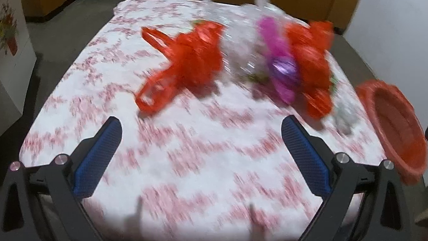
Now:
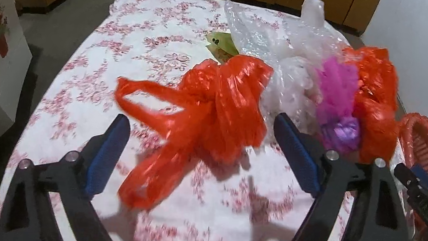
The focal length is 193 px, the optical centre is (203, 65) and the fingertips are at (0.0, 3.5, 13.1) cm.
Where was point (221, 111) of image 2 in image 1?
[195, 46]
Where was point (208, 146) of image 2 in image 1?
[190, 77]
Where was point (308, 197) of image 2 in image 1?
[264, 114]
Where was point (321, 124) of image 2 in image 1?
[266, 64]
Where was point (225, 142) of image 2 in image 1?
[199, 63]
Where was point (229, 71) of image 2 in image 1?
[199, 27]
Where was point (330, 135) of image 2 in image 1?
[273, 69]
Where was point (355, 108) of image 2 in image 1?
[289, 52]
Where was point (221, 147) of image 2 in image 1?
[197, 71]
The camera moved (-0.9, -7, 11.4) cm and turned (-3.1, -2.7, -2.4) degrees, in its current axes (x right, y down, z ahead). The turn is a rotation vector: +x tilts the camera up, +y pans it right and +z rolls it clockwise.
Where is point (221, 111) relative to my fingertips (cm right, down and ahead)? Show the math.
Match in image 1: (195, 46)
Lens distortion: small
Without the rotation = (195, 46) rotated by (3.1, 2.7, 2.4) degrees = (205, 35)
Parallax in y = 35 - 111 = -76 px
Pixels from centre = 35 - 65 = -30 px
Depth = (focal length * move down - pixels from centre * move ahead) / parallax = (193 * (-7) - (-30) * 11.4) / (-76) = (-1351 - (-342)) / (-76) = -1009 / (-76) = 13.3 cm
Right of the camera = (x - centre x) * depth / focal length = (221 - 203) * 13.3 / 193 = 1.2 cm
Down from the camera = (y - centre y) * depth / focal length = (111 - 65) * 13.3 / 193 = 3.2 cm
Offset = (right, down, depth) - fingertips = (1.2, 3.2, 13.3) - (0.0, 3.5, 13.1) = (1.2, -0.3, 0.2) cm
Between the fingers? yes
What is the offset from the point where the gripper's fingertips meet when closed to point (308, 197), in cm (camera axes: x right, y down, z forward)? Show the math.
Match in image 1: (264, 114)
Lens distortion: too large to triangulate
Depth by eye ~ 13.9 cm
Right of the camera ~ 10.6 cm
Down from the camera ~ 13.3 cm
Offset = (right, down, depth) - fingertips = (10.6, 13.3, 13.9) - (0.0, 3.5, 13.1) = (10.6, 9.8, 0.8) cm
Between the fingers? no
